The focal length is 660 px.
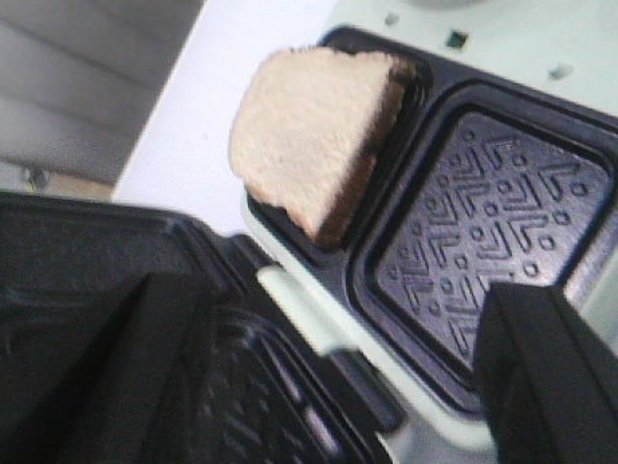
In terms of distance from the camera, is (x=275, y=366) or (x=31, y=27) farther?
(x=31, y=27)

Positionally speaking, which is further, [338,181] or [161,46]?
[161,46]

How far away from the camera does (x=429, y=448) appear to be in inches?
13.83

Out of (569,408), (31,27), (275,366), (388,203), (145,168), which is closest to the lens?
(569,408)

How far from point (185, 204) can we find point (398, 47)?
0.34m

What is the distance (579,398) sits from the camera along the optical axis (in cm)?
8.3

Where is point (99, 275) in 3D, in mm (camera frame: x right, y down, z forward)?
(-100, 20, 327)

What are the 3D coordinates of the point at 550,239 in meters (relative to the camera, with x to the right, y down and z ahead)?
(0.096, 0.003, 0.260)

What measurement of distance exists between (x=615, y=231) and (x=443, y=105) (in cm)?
11.5

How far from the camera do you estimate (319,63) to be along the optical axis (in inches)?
15.30

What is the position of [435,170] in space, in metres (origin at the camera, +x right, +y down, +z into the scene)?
(0.062, -0.030, 0.317)

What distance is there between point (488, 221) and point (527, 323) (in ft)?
0.63

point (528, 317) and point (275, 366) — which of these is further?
point (275, 366)

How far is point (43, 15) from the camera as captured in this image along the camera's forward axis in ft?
4.38

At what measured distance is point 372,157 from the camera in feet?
1.13

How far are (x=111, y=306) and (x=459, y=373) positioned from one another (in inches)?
8.15

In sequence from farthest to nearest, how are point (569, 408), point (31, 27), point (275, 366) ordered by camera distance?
point (31, 27), point (275, 366), point (569, 408)

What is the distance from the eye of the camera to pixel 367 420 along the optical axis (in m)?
0.28

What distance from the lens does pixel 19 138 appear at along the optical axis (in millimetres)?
1337

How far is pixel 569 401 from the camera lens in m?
0.08

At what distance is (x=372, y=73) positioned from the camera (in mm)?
345

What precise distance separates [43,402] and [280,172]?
1.039ft

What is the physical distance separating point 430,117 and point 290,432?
0.16m
